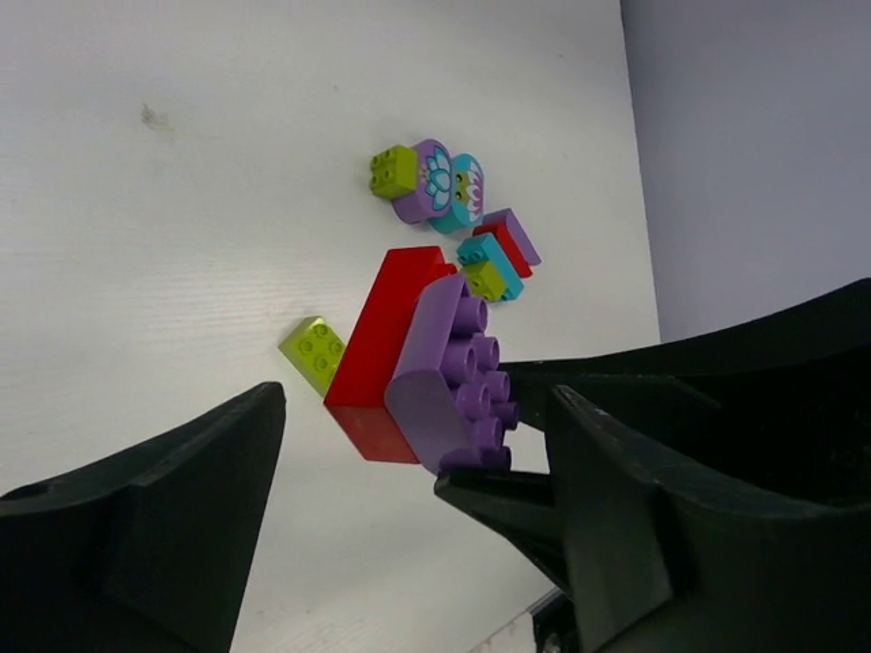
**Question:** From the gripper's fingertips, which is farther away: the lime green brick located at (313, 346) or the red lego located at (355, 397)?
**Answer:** the lime green brick

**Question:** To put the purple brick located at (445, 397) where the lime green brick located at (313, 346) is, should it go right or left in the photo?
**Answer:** left

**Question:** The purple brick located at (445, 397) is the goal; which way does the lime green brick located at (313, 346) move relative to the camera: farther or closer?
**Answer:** closer

